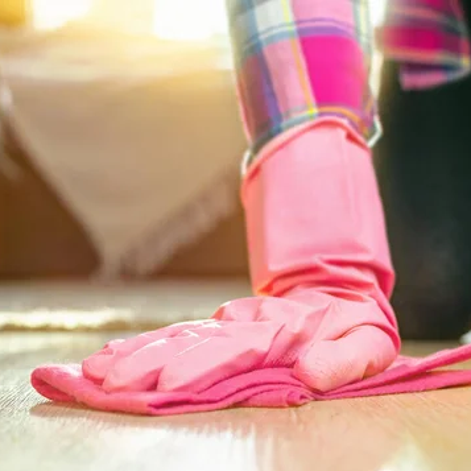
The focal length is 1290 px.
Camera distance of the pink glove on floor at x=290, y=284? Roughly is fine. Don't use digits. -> eighty-eight centimetres
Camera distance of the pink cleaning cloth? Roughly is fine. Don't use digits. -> seventy-eight centimetres
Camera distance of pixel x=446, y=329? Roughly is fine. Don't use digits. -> one hundred thirty-one centimetres
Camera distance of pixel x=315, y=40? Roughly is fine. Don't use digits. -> ninety-one centimetres
